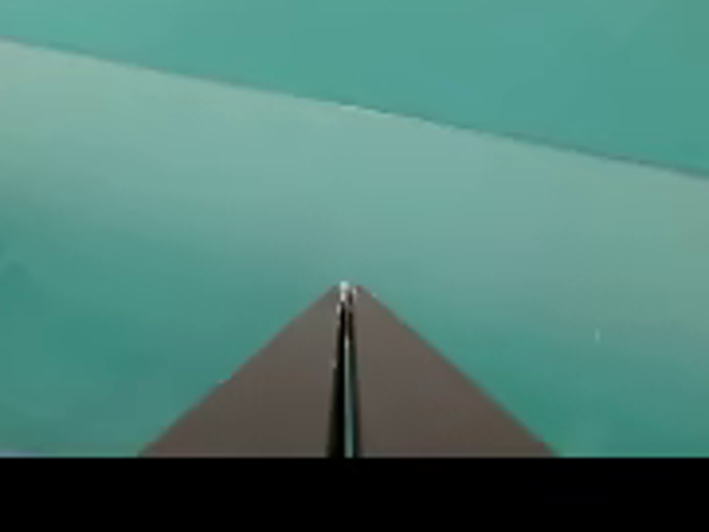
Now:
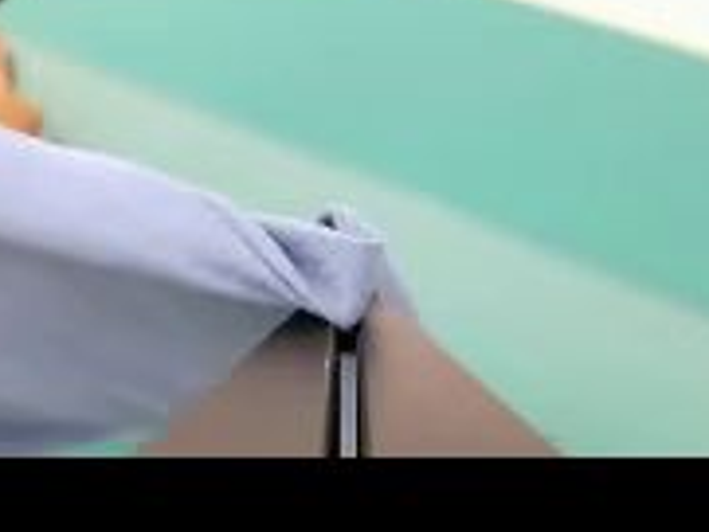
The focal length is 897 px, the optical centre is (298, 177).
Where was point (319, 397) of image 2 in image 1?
on the gripper
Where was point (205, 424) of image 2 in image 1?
on the gripper
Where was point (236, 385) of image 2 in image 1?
on the gripper
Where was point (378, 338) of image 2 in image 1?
on the gripper
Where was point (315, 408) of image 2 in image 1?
on the gripper
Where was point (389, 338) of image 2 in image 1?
on the gripper
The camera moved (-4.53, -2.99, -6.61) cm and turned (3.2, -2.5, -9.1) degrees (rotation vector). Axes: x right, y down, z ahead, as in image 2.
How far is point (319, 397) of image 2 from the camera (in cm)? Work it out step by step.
Same point in image 1: it moves with the camera, so can't triangulate
Depth ≈ 11.9 cm
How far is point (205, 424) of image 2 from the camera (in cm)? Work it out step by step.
Same point in image 1: it moves with the camera, so can't triangulate
Depth ≈ 11.0 cm
